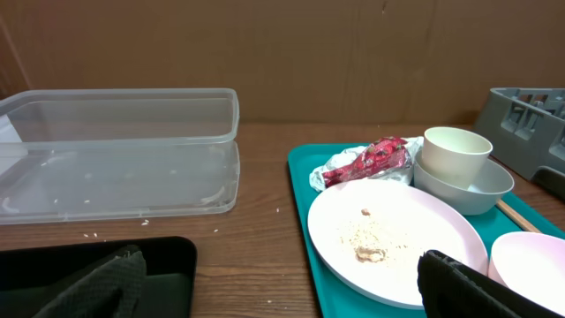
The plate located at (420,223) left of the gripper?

nope

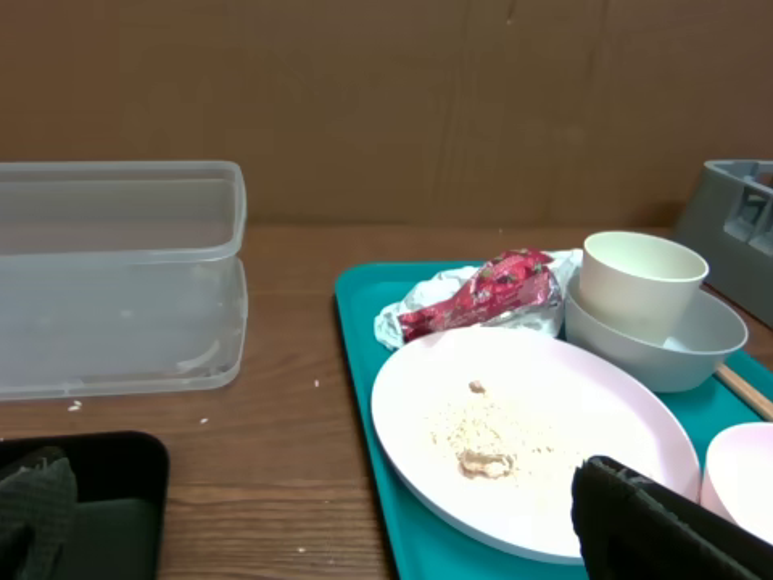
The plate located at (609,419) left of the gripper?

nope

